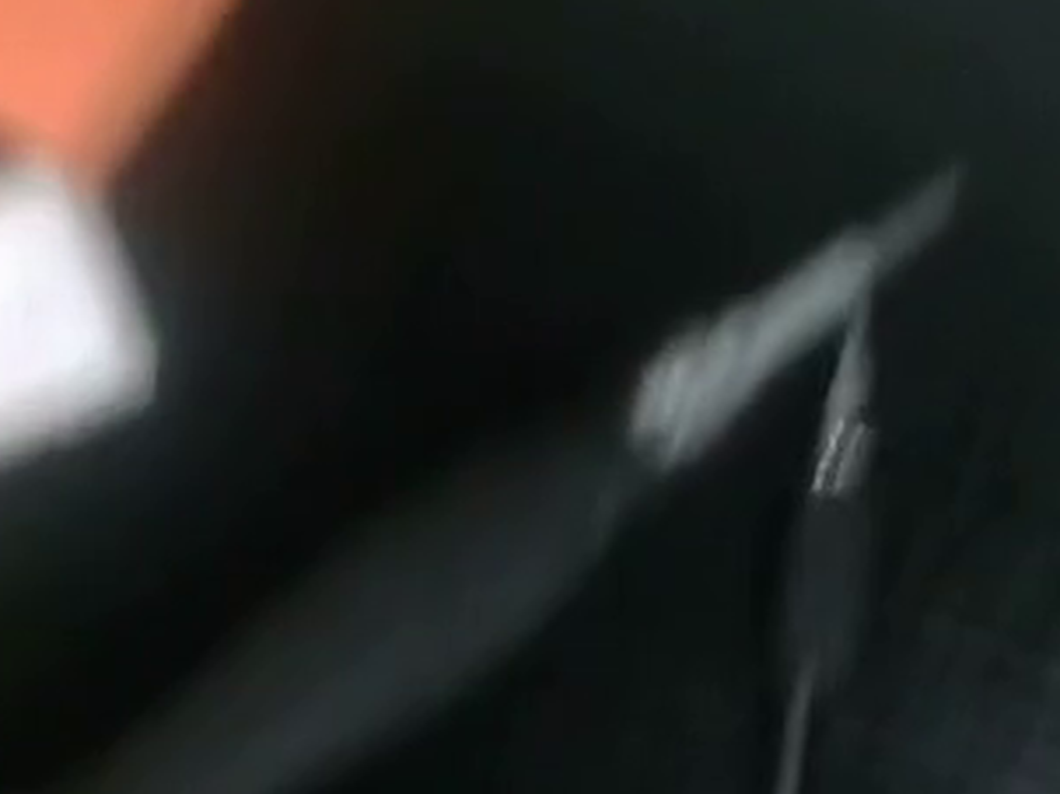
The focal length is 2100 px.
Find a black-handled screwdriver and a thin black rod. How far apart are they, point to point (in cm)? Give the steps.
Black-handled screwdriver: pixel (376, 634), depth ≈ 23.1 cm
Thin black rod: pixel (809, 571), depth ≈ 25.3 cm
Difference in the image plane ≈ 5.0 cm
Depth difference = 25.3 - 23.1 = 2.2 cm
Distance = √(difference in the image plane² + depth difference²) = √(5.0² + 2.2²) = 5.5 cm
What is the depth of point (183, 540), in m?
0.24
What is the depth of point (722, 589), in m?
0.25
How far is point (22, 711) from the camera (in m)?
0.24
